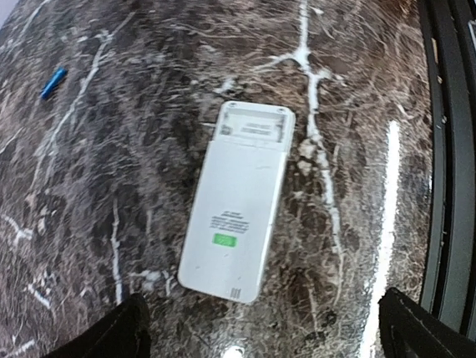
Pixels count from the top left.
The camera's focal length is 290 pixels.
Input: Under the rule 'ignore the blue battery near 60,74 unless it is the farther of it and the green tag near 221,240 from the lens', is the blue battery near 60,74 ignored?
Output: no
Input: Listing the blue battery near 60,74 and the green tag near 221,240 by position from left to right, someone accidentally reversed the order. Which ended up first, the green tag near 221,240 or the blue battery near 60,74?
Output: the green tag
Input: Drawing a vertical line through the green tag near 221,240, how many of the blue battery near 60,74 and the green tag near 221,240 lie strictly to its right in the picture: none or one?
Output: none
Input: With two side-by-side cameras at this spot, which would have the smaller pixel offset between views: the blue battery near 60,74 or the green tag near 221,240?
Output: the blue battery
